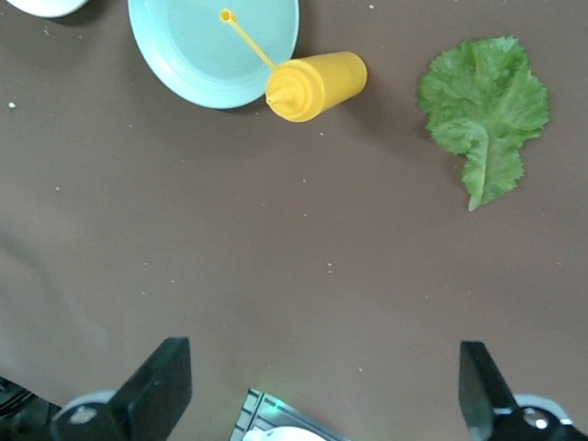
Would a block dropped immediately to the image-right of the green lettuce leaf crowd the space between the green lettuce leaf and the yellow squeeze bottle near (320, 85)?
No
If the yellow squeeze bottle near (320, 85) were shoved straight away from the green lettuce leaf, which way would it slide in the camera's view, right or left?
Left
